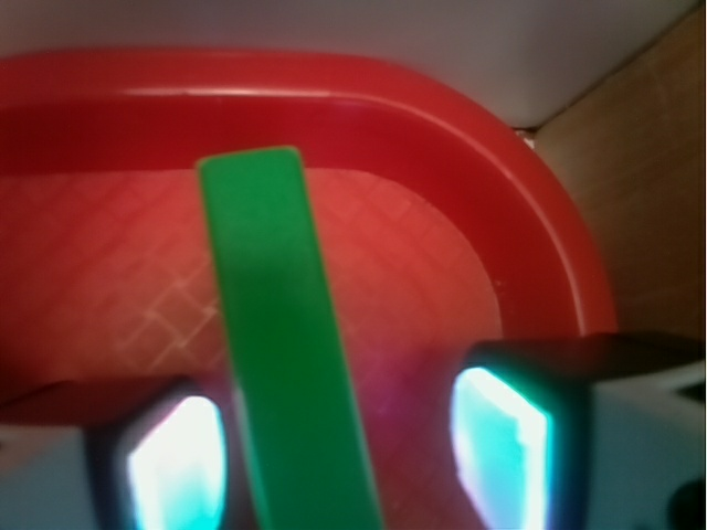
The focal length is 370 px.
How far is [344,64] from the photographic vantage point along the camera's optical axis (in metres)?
0.07

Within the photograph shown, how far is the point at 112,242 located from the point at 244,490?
5.4cm

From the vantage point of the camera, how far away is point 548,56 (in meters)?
0.07

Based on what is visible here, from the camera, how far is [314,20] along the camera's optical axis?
0.209 ft

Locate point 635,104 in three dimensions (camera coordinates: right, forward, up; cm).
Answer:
(6.6, 7.3, 3.7)

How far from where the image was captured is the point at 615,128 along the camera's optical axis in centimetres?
7.9

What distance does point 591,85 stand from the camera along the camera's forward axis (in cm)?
8.3

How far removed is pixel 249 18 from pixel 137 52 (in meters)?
0.02

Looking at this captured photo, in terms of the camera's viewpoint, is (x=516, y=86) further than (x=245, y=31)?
Yes

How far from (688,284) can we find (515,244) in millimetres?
34

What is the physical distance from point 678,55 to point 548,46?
2.6 centimetres

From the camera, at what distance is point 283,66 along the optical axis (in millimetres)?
68

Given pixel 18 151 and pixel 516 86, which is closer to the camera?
pixel 18 151

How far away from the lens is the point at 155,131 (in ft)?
0.22

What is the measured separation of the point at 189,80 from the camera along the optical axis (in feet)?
0.21

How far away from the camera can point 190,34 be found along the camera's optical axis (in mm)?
63

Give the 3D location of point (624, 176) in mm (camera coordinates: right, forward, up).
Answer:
(65, 78, 21)

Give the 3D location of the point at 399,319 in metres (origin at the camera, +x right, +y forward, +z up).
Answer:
(0.014, 0.080, -0.011)

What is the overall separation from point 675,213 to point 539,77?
0.04m
